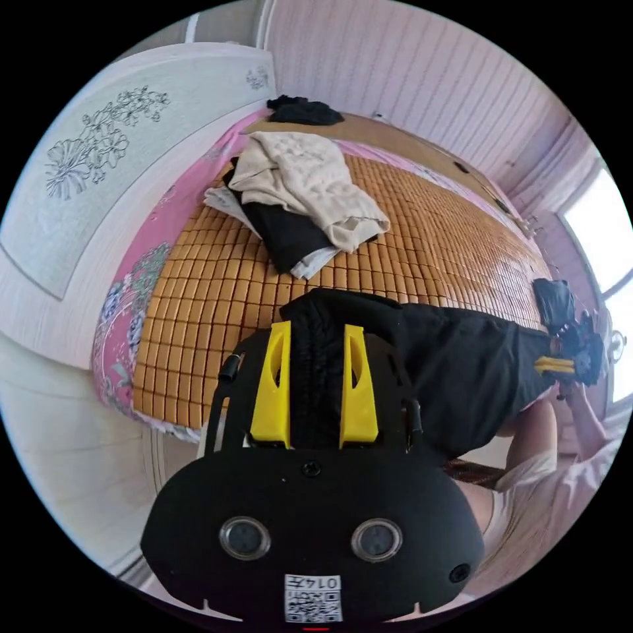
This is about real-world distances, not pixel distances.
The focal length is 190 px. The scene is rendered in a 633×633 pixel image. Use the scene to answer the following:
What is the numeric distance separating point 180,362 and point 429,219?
69.7 cm

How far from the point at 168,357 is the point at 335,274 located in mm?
324

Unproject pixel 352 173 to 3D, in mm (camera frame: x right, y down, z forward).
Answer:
(106, -473, 471)

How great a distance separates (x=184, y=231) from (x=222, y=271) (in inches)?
6.90

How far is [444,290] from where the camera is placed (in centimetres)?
34.8

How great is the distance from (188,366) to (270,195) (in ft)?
1.00

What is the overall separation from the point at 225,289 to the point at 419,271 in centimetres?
38.9

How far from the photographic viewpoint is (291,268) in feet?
1.01

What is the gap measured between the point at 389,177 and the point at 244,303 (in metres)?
0.64

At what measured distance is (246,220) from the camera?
33.1 cm

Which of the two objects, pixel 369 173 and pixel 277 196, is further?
pixel 369 173

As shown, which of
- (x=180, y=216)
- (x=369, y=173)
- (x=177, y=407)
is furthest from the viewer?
(x=369, y=173)

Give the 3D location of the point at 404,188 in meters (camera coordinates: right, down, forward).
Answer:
(0.290, -0.456, 0.491)

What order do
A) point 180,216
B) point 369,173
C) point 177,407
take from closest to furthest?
point 177,407
point 180,216
point 369,173

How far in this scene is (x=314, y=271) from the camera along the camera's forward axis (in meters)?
0.32

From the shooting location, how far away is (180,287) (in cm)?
28.0

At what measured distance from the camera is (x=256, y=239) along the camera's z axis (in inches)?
13.06

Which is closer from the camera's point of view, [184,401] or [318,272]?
[184,401]

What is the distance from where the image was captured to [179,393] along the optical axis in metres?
0.23

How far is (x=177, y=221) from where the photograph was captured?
0.33 m

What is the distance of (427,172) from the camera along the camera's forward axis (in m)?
0.62

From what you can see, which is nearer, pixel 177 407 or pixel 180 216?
pixel 177 407

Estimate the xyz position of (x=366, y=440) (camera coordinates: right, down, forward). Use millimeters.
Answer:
(18, 44, 60)
